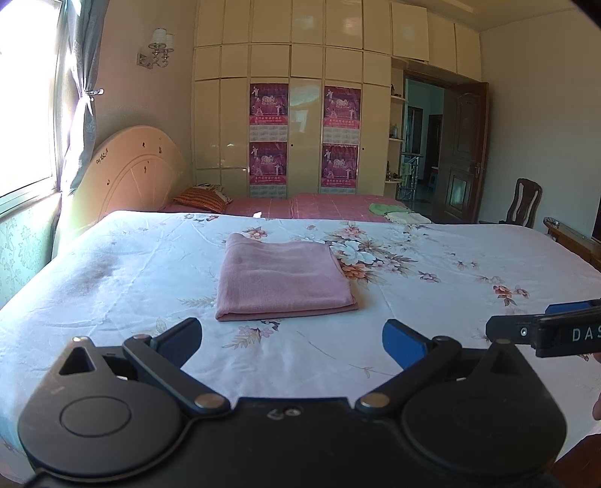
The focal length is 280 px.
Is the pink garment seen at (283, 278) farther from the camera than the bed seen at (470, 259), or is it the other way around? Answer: The bed.
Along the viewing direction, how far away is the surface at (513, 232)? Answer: 88.7 cm.
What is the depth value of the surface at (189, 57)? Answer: 199.3 cm.
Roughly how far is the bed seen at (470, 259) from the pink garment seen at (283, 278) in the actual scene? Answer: 52.1 cm.
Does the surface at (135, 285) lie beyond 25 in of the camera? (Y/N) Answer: N.
